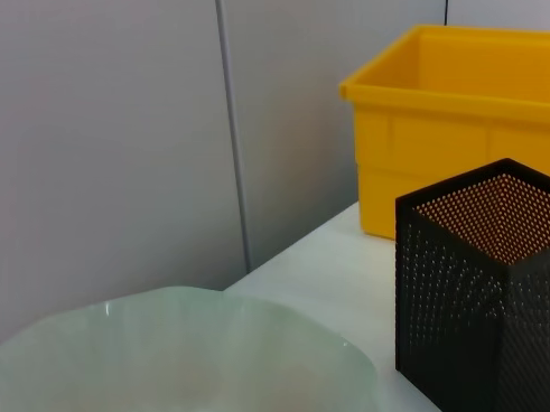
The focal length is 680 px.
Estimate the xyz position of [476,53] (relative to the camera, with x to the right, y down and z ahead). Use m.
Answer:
(0.149, -0.113, 0.515)

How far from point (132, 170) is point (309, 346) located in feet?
0.52

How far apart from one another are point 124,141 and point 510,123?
22.3 centimetres

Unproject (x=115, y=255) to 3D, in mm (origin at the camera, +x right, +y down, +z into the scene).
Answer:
(-98, 31, 416)

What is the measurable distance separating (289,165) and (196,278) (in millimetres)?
124

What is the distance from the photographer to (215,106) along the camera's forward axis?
45.6 cm

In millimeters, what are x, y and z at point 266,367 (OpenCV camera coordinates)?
(-5, 82, 342)

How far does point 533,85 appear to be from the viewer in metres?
0.51

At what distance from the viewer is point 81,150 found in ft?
1.23

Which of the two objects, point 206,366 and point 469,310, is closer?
point 469,310

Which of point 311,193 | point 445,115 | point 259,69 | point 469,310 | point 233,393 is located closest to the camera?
point 469,310

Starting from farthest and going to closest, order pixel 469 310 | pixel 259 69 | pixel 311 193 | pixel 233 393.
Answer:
pixel 311 193 → pixel 259 69 → pixel 233 393 → pixel 469 310

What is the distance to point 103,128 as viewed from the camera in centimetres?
38.5

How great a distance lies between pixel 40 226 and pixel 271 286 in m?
0.16

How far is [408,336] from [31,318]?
0.21 meters

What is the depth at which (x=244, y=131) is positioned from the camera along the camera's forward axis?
1.598ft

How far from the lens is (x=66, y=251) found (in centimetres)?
38.5

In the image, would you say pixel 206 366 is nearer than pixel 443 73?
Yes

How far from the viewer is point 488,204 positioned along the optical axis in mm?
358

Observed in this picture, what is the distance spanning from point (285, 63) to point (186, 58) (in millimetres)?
107

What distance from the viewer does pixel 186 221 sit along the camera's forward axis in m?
0.46

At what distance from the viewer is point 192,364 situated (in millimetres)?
355
